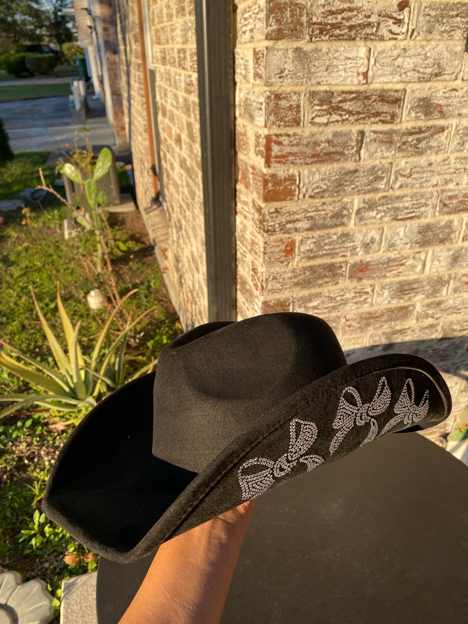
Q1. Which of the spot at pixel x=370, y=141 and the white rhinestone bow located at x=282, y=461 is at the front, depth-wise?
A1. white rhinestone bow located at x=282, y=461

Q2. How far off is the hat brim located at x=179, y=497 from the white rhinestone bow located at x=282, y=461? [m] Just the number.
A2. 0.088

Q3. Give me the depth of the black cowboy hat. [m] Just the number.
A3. 0.535

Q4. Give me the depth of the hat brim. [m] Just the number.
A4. 0.480

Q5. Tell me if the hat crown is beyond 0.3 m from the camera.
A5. Yep.

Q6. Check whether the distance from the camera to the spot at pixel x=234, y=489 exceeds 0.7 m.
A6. Nope.

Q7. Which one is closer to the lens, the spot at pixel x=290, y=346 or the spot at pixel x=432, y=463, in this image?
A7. spot at pixel x=290, y=346

